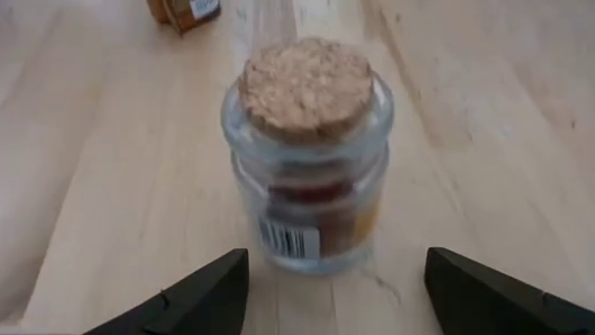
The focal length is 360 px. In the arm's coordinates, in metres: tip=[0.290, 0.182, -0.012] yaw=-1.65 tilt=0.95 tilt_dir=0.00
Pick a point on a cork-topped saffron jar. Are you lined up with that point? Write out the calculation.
Cork-topped saffron jar: at (308, 153)
Spot straight below the gripper: (337, 261)
Offset right in the picture ≈ -0.004 m
Offset up in the picture ≈ 0.001 m
Picture right, in the arm's axes = (cos(yaw), sin(yaw)) = (cos(-1.65), sin(-1.65)) = (-0.079, -0.997)
Picture up, in the arm's axes = (-sin(yaw), cos(yaw)) = (0.997, -0.079)
Move = offset right · picture right + offset up · picture up = -0.004 · (-0.079, -0.997) + 0.001 · (0.997, -0.079) = (0.001, 0.004) m
Target = tip + move = (0.290, 0.182) + (0.001, 0.004) = (0.291, 0.186) m
Length of the move = √(0.001² + 0.004²) = 0.004 m
Lined up (within 0.02 m)? 0.004 < 0.02, so yes
